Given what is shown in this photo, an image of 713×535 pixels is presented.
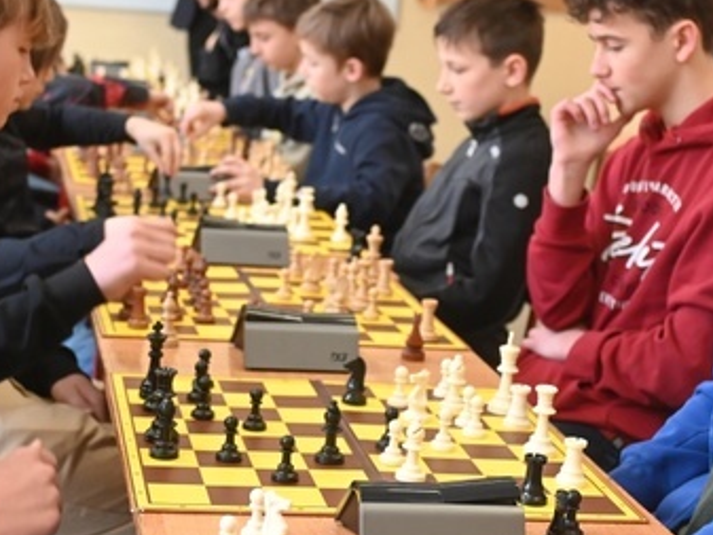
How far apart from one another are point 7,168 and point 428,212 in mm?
1206

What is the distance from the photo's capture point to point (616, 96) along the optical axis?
134 inches

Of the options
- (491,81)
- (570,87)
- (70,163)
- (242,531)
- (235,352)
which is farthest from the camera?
(570,87)

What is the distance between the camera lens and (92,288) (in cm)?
267

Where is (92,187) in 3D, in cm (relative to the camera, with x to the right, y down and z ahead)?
(-83, -25, 478)

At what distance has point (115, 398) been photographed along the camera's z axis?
8.00 ft

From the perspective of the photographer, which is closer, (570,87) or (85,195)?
(85,195)

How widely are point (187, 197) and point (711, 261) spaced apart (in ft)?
6.04

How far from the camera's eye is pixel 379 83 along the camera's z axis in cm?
514

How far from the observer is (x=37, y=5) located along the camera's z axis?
9.77 ft

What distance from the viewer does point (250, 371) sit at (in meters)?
2.69

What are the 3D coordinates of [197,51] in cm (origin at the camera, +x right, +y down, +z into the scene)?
(-99, -135, 945)

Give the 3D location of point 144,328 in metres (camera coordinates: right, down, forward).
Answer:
(-0.41, 0.12, 2.93)

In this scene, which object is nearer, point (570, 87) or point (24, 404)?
point (24, 404)

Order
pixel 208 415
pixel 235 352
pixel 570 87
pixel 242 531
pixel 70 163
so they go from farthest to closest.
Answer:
pixel 570 87, pixel 70 163, pixel 235 352, pixel 208 415, pixel 242 531

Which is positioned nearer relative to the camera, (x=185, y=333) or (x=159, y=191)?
(x=185, y=333)

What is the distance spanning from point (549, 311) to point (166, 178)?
1.40m

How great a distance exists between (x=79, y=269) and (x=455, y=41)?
1717 millimetres

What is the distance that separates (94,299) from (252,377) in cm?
31

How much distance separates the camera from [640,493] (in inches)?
103

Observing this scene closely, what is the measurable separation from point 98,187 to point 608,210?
156cm

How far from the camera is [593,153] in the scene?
3437mm

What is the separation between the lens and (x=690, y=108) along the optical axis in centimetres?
332
